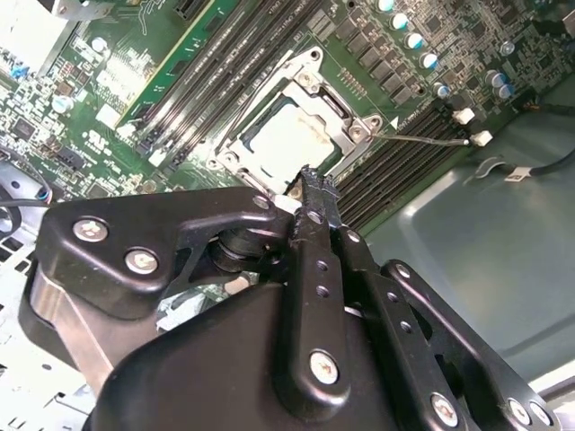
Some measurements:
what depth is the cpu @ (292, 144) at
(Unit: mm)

225 mm, roughly.

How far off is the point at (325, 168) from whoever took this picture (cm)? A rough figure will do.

Maybe 24 cm.

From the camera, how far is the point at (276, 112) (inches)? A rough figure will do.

Depth: 9 in.

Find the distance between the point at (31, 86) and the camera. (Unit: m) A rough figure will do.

The point at (31, 86) sits about 0.21 m away.

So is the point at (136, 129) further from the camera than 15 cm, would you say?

Yes

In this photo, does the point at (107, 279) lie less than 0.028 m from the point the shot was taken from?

No

